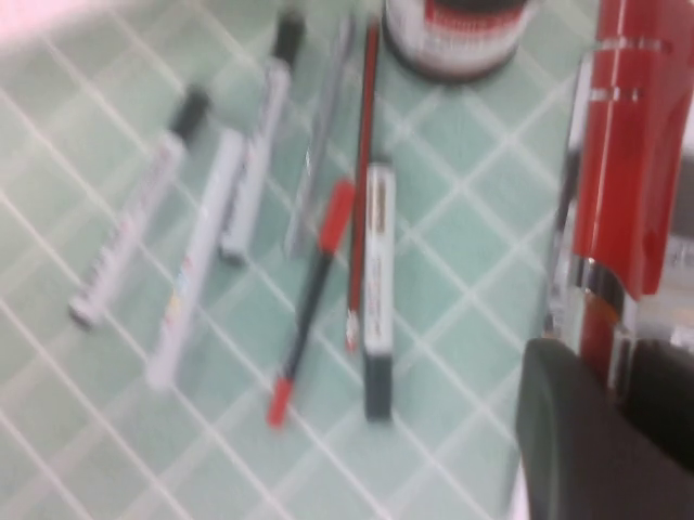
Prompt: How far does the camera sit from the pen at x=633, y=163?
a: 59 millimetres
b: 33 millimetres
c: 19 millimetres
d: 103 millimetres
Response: d

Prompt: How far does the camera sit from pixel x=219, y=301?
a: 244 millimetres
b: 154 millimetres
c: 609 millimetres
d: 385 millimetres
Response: d

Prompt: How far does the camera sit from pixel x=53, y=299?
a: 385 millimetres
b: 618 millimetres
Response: a

